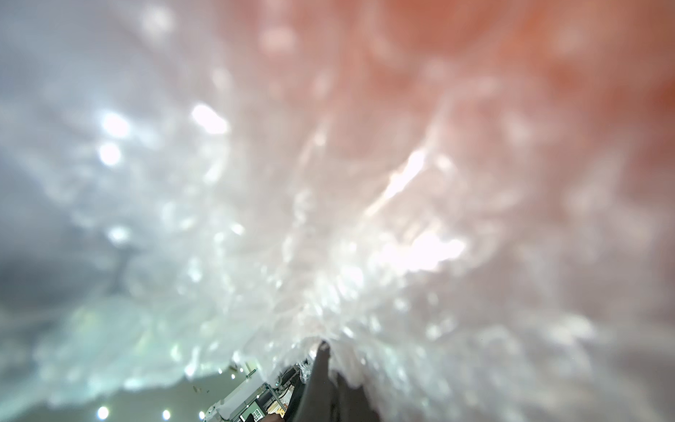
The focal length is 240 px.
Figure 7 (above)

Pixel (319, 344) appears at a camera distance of 9 centimetres.
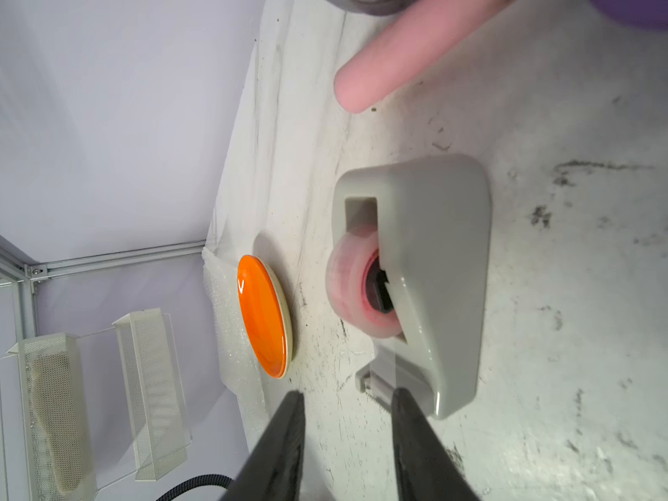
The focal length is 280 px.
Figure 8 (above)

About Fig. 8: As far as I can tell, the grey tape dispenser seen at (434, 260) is 11 centimetres from the camera.
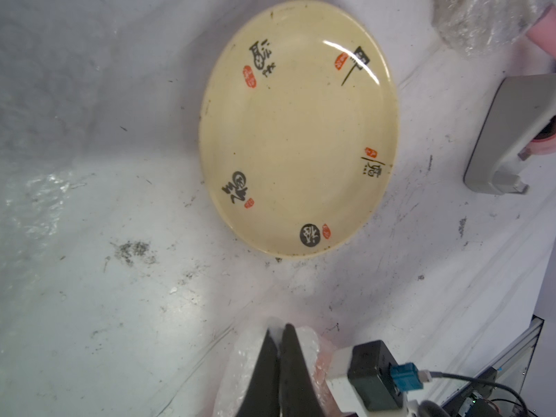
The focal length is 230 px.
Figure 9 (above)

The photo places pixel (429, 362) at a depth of 33 centimetres.
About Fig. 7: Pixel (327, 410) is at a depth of 6 centimetres.
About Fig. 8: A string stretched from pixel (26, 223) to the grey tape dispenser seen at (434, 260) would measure 75 centimetres.
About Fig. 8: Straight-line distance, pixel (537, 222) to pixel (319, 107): 18 centimetres.
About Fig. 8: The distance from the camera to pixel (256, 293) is 40 centimetres.
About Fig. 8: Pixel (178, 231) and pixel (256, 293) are 49 centimetres apart.
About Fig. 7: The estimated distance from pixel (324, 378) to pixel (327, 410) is 1 centimetre.
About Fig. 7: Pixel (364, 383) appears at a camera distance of 7 centimetres.
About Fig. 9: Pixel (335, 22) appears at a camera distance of 14 centimetres.
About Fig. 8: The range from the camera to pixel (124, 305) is 77 centimetres.
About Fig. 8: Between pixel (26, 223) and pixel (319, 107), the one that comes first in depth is pixel (319, 107).
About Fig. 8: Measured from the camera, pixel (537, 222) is 11 centimetres away.
